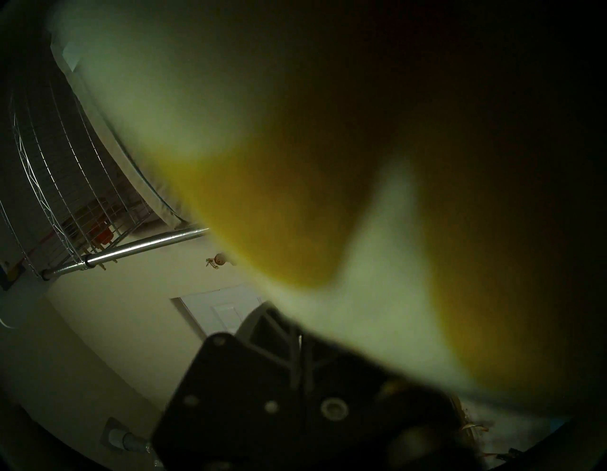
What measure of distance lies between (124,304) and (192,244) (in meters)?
0.708

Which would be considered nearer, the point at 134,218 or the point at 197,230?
the point at 197,230

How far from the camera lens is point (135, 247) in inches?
16.39

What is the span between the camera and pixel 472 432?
0.956m

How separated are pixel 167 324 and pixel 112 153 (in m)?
1.248

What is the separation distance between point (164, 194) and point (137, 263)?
0.884 m

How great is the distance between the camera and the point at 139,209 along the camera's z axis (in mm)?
871

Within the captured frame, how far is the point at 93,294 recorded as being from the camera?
1206 mm

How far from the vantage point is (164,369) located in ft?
5.149

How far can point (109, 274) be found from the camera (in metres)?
1.116

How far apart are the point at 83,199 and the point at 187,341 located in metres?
1.057

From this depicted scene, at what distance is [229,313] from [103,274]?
73.7cm

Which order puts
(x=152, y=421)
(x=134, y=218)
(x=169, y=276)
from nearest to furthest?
(x=134, y=218), (x=169, y=276), (x=152, y=421)

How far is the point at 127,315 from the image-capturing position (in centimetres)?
127.4

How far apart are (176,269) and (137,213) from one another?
331 millimetres

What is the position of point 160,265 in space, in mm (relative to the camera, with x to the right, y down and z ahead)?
(-688, 154, 1068)

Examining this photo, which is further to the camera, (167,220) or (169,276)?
(169,276)

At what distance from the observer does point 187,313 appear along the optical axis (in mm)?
1258

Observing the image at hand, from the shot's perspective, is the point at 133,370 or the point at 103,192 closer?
the point at 103,192

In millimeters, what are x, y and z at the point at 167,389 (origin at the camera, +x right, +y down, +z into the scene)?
(-1157, 1331, 1734)

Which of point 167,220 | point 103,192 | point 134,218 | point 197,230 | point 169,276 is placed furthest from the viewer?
point 169,276

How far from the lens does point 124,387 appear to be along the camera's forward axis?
1.671 m

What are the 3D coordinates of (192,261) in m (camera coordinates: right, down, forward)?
(-0.513, 0.131, 1.053)
